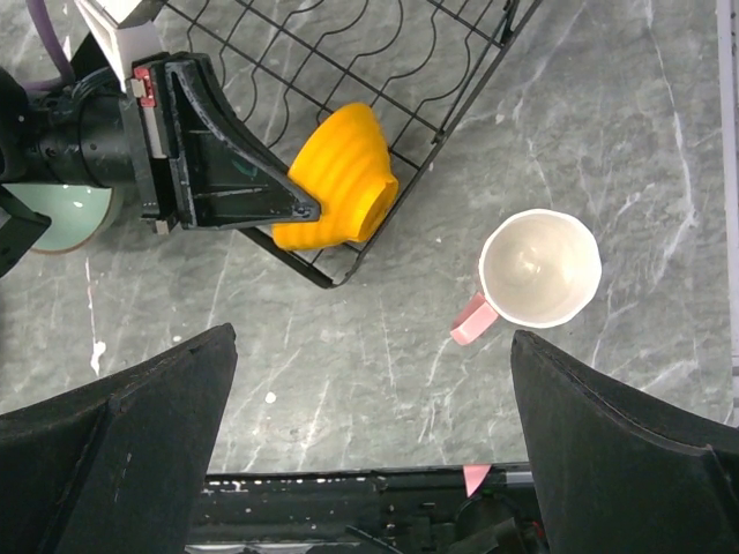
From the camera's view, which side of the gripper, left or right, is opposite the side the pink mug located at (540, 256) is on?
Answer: Left
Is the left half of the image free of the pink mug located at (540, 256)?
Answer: Yes
